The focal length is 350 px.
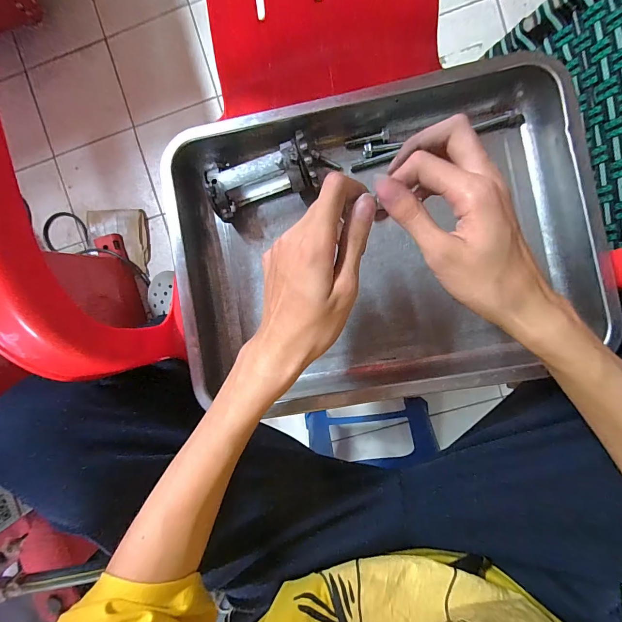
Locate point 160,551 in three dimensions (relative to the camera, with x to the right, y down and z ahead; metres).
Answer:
(-0.112, 0.179, 0.259)

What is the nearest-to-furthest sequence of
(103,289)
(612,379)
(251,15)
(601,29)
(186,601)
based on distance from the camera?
1. (612,379)
2. (186,601)
3. (251,15)
4. (601,29)
5. (103,289)

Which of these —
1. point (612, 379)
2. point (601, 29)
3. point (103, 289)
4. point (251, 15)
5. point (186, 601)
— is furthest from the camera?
point (103, 289)

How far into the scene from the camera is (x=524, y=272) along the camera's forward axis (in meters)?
0.22

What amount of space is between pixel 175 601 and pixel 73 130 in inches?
37.97

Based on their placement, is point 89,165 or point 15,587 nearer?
point 15,587

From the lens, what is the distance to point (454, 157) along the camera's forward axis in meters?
0.23

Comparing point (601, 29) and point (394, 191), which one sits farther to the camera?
point (601, 29)

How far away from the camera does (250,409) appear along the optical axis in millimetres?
249

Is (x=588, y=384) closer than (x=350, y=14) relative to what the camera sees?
Yes

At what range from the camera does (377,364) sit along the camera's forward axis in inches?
14.22

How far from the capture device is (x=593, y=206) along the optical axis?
0.994 ft

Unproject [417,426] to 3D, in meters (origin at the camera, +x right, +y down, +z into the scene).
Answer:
(0.203, 0.219, 0.662)

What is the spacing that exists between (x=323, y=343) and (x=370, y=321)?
133mm

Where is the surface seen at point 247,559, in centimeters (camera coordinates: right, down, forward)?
(-6.3, 24.6, 34.6)

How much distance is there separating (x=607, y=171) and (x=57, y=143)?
3.579ft

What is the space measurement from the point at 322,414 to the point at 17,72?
3.419 feet

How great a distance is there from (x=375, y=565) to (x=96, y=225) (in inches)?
33.67

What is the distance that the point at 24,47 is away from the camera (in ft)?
2.62

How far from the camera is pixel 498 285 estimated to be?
21.5cm

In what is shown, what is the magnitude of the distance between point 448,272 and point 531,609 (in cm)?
30.3

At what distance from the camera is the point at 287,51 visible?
361mm

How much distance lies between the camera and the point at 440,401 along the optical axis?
76.9cm
